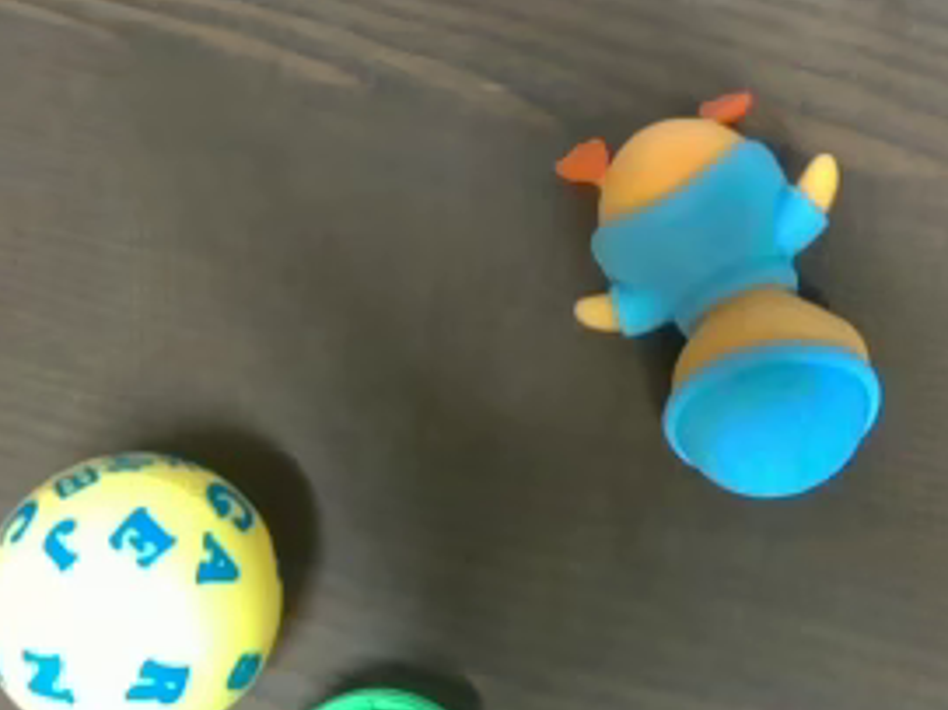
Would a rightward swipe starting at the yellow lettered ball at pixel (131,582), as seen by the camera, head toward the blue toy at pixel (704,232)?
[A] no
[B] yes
[B] yes

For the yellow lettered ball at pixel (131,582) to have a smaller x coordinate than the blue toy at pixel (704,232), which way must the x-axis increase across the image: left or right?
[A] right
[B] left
[A] right

